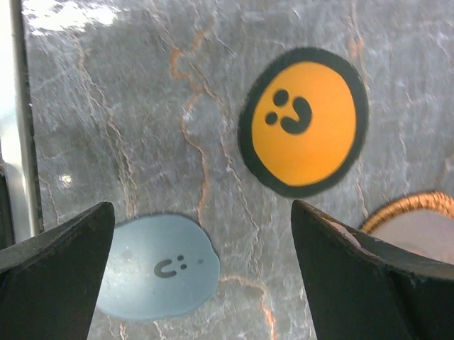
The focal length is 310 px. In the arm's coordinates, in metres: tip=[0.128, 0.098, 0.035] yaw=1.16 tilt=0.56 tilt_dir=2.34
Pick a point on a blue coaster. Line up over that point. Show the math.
Blue coaster: pixel (161, 274)
Where the gripper would land: (188, 184)
Offset right in the picture ~ -0.020 m
Offset up in the picture ~ -0.062 m
Picture right, in the arm's axes = (cos(yaw), sin(yaw)) = (cos(1.16), sin(1.16)) = (0.399, 0.917)
Picture up, in the arm's axes = (-sin(yaw), cos(yaw)) = (-0.917, 0.399)
Move = offset right * picture right + offset up * picture up = -0.020 * (0.399, 0.917) + (-0.062) * (-0.917, 0.399) = (0.049, -0.043) m
Target = tip + move = (0.128, 0.098) + (0.049, -0.043) = (0.177, 0.055) m
Distance to move = sqrt(0.049**2 + (-0.043)**2) = 0.065 m
Lined up before moving (within 0.02 m)? 0.065 >= 0.02, so no
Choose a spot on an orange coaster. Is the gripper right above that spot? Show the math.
Orange coaster: pixel (435, 201)
Where the gripper would land: (188, 184)
Offset right in the picture ~ 0.180 m
Offset up in the picture ~ -0.030 m
Picture right, in the arm's axes = (cos(yaw), sin(yaw)) = (cos(1.16), sin(1.16)) = (0.399, 0.917)
Picture up, in the arm's axes = (-sin(yaw), cos(yaw)) = (-0.917, 0.399)
Move = offset right * picture right + offset up * picture up = 0.180 * (0.399, 0.917) + (-0.030) * (-0.917, 0.399) = (0.099, 0.153) m
Target = tip + move = (0.128, 0.098) + (0.099, 0.153) = (0.227, 0.251) m
Distance to move = sqrt(0.099**2 + 0.153**2) = 0.182 m
Lined up (within 0.02 m)? 0.182 >= 0.02, so no
